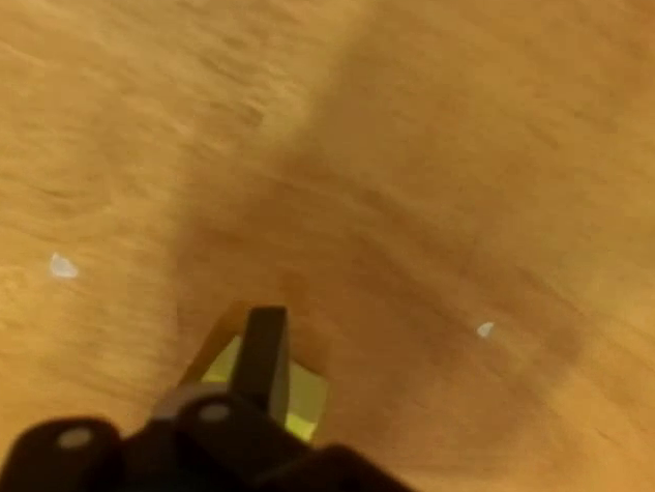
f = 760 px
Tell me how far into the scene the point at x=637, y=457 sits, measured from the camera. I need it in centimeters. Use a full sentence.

Looking through the camera, the point at x=637, y=457 is about 22.2 centimeters away.

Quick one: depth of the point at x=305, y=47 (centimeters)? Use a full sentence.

The distance between the lens and the point at x=305, y=47 is 18.0 centimeters.

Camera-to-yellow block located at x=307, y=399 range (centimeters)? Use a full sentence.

From the lens, the yellow block located at x=307, y=399 is about 19.9 centimeters away.

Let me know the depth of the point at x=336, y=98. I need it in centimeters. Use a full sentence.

The image puts the point at x=336, y=98 at a depth of 18.4 centimeters.

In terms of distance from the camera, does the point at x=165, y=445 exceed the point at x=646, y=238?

No

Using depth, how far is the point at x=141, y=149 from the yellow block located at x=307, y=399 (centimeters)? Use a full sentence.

The real-world distance between the point at x=141, y=149 and the yellow block located at x=307, y=399 is approximately 7.6 centimeters.

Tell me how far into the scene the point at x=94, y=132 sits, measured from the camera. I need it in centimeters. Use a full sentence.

Looking through the camera, the point at x=94, y=132 is about 18.4 centimeters away.

